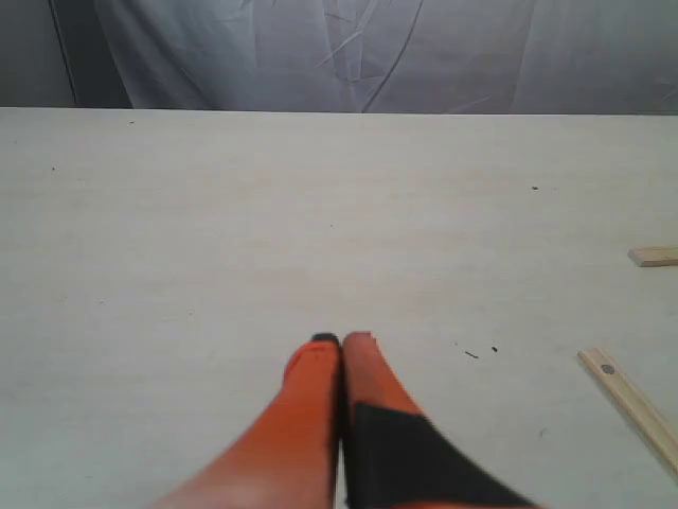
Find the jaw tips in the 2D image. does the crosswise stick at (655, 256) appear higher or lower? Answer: The crosswise stick at (655, 256) is higher in the 2D image.
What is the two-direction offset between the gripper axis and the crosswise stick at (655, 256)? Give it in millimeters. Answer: It's 264 mm to the right and 103 mm down.
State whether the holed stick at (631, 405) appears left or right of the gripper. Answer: Hmm, right.
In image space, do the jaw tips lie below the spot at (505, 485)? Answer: No.
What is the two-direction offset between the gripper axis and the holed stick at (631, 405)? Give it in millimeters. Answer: The alignment correction needed for the holed stick at (631, 405) in the tool frame is 176 mm to the right and 139 mm down.
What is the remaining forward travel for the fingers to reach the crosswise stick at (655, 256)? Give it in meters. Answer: The crosswise stick at (655, 256) is 0.305 m ahead.
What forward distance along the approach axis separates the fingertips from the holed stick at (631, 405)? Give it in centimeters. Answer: That'd be 16.1 cm.
